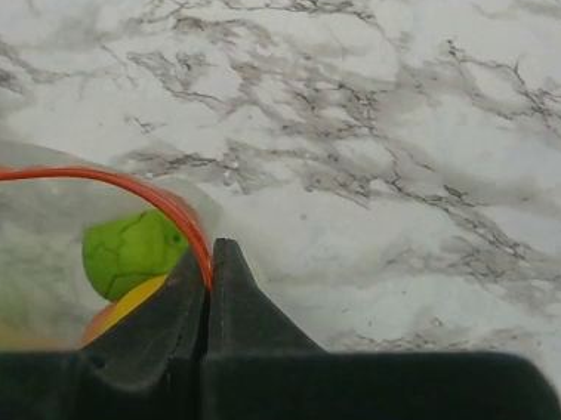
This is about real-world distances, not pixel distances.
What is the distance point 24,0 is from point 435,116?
1.197 feet

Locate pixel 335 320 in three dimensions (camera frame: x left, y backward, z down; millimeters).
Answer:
(-37, -404, 75)

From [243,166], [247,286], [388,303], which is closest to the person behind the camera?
[247,286]

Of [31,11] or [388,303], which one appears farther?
[31,11]

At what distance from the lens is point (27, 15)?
484mm

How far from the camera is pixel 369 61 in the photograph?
0.457 meters

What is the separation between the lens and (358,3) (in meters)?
0.472

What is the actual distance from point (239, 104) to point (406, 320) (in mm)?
202

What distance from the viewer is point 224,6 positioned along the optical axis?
0.477m

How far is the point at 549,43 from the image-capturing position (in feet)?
1.491

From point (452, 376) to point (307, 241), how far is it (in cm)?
38.6

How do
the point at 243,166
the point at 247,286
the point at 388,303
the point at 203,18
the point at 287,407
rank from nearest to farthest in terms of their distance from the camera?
the point at 287,407 → the point at 247,286 → the point at 388,303 → the point at 243,166 → the point at 203,18

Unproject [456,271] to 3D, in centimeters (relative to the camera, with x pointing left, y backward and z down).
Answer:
(-12.0, -41.0, 4.2)

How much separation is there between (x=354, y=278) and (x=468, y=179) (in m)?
0.110

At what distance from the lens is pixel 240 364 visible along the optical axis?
34 millimetres

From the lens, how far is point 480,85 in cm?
44.7

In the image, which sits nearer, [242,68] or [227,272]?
[227,272]

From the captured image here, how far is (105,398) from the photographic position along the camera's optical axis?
4.3 cm

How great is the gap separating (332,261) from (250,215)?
6.7 cm

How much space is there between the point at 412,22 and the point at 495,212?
0.539ft

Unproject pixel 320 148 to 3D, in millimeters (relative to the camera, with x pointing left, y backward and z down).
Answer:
(-29, -438, -46)

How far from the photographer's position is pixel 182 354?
0.254 ft
